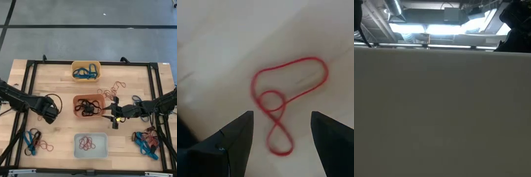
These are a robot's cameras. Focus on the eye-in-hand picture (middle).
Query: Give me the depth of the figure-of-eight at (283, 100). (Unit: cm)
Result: Approx. 15.1 cm.
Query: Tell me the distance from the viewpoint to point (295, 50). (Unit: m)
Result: Approx. 0.135 m.
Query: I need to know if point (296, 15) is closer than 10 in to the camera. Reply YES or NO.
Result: YES.
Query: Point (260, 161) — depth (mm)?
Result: Approx. 179 mm.
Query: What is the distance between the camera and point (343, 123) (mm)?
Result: Approx. 145 mm.
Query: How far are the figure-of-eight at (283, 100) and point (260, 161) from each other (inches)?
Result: Approx. 3.1 in.
